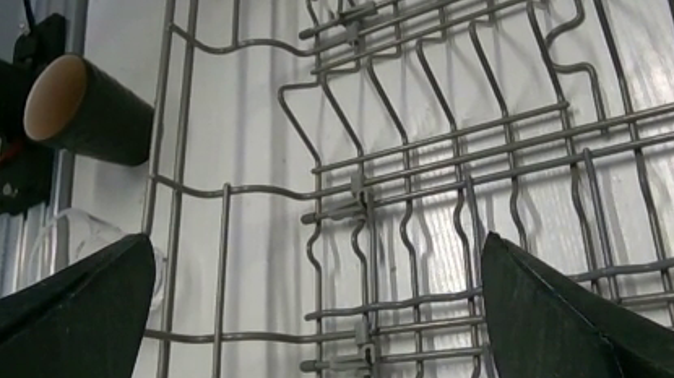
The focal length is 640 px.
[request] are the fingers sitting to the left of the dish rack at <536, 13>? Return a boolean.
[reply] True
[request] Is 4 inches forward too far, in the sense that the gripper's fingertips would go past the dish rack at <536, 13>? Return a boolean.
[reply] False
